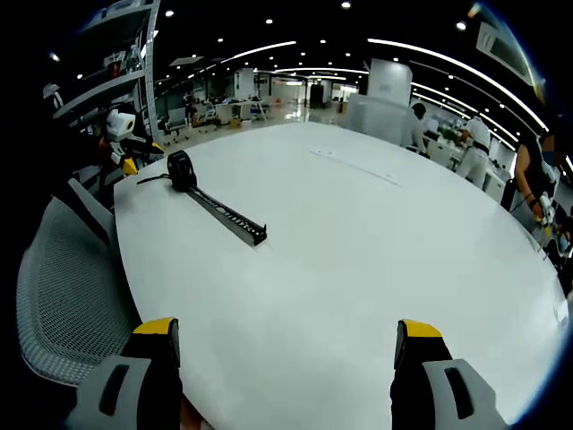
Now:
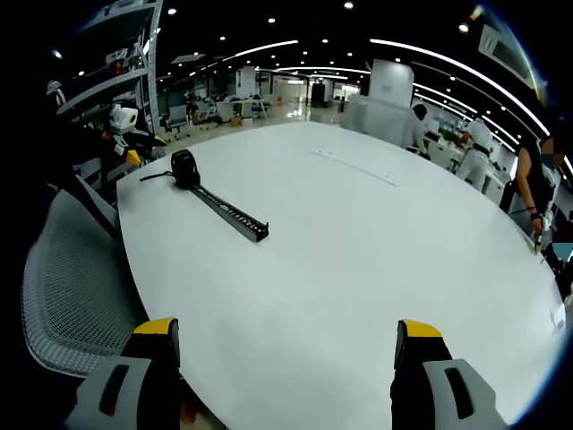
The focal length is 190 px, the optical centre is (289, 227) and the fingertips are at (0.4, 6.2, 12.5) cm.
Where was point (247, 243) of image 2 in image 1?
[245, 246]
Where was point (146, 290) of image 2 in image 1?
[141, 296]
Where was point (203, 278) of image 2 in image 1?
[200, 282]
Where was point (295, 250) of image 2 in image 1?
[295, 252]
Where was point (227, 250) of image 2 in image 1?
[225, 253]
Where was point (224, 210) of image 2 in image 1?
[220, 212]
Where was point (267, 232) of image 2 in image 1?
[265, 235]
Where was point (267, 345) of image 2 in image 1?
[266, 345]
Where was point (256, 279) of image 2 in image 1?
[254, 283]
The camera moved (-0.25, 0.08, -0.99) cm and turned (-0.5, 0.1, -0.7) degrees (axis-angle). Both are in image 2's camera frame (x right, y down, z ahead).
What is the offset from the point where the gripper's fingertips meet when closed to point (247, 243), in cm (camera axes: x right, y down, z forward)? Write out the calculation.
In image 1: (245, 246)
Lens distortion: small
With the camera's turn undone = (245, 246) rotated by (0.5, -0.1, 0.7) degrees = (244, 244)
Parallax in x = 244 - 247 = -3 px, too small to triangulate
Depth by eye ≈ 27.5 cm
Right of the camera = (x - centre x) * depth / focal length = (247 - 289) * 27.5 / 190 = -6.1 cm
Down from the camera = (y - centre y) * depth / focal length = (243 - 227) * 27.5 / 190 = 2.3 cm
From the fingertips = (right, down, depth) - fingertips = (-6.1, 2.3, 27.5) - (0.4, 6.2, 12.5) = (-6.5, -3.9, 15.0) cm
Would closing now pinch that exact spot? no
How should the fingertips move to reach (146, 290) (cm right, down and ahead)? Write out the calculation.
In image 1: (141, 296)
Lens distortion: too large to triangulate
Depth by eye ≈ 19.5 cm
Right of the camera ≈ -19.5 cm
Down from the camera ≈ 8.6 cm
From the fingertips = (right, down, depth) - fingertips = (-19.5, 8.6, 19.5) - (0.4, 6.2, 12.5) = (-19.9, 2.4, 7.0) cm
Would closing now pinch that exact spot? no
